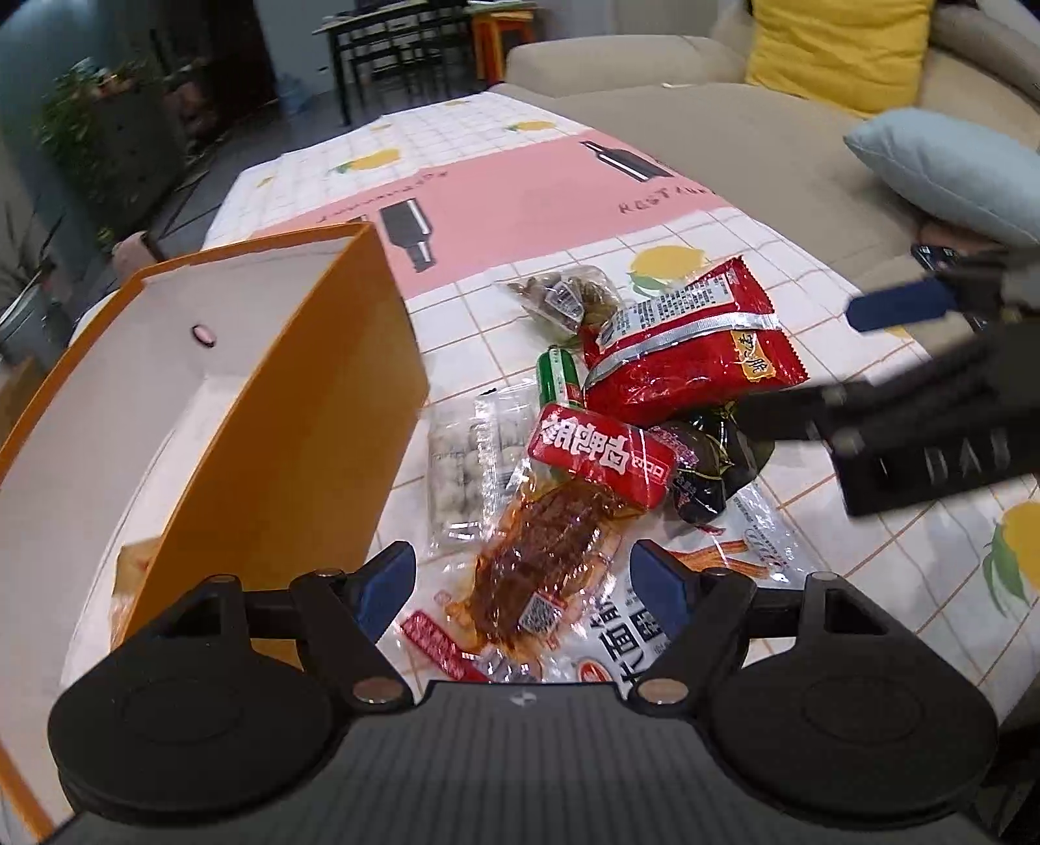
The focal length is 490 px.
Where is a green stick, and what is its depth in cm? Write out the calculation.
Pixel: (556, 377)
Opposite edges: (537, 380), (578, 375)
Span in pixels = √((578 - 537)² + (380 - 375)²) = 41 px
Physical span ≈ 2.2 cm
Distance from the camera = focal length × physical span / span in pixels = 490 × 2.2 / 41 = 26.3 cm
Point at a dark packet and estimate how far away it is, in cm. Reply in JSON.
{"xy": [708, 474], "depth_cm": 20.8}
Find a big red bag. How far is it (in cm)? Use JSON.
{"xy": [688, 344], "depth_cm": 22.5}
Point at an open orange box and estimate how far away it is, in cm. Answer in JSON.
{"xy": [273, 416], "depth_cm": 15.8}
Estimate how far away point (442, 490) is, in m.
0.23
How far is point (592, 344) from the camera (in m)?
0.28
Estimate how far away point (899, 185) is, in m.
0.37
